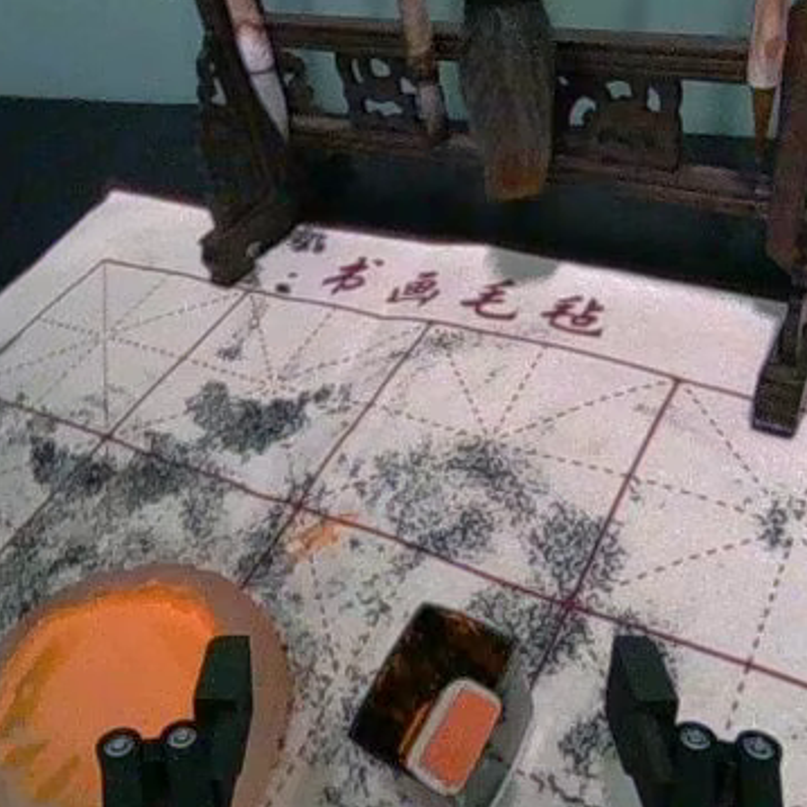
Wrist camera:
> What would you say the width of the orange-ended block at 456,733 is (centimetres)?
1.2
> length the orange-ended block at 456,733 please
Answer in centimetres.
2.0
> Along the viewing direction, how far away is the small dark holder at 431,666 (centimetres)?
20.4
